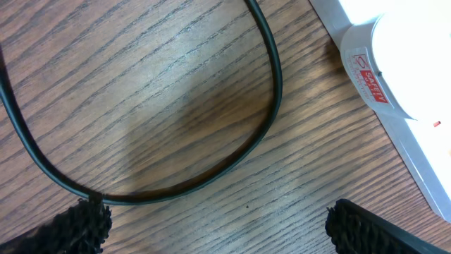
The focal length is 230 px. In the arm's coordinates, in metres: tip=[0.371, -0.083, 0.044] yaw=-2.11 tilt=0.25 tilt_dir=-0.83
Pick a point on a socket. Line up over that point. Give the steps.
Socket: pixel (423, 166)
Where the gripper would land: (217, 166)
Error right in the picture ≈ 0.120 m
Error up in the picture ≈ 0.004 m
Picture right, in the arm's axes = (cos(yaw), sin(yaw)) = (cos(-2.11), sin(-2.11)) = (-0.513, -0.858)
Picture up, in the arm's axes = (-sin(yaw), cos(yaw)) = (0.858, -0.513)
Move = error right × picture right + error up × picture up = 0.120 × (-0.513, -0.858) + 0.004 × (0.858, -0.513) = (-0.058, -0.105) m
Goal = tip + move = (0.371, -0.083) + (-0.058, -0.105) = (0.313, -0.188) m
Length of the move = √((-0.058)² + (-0.105)²) = 0.120 m
Lined up before the move (within 0.02 m)? 0.120 ≥ 0.02, so no
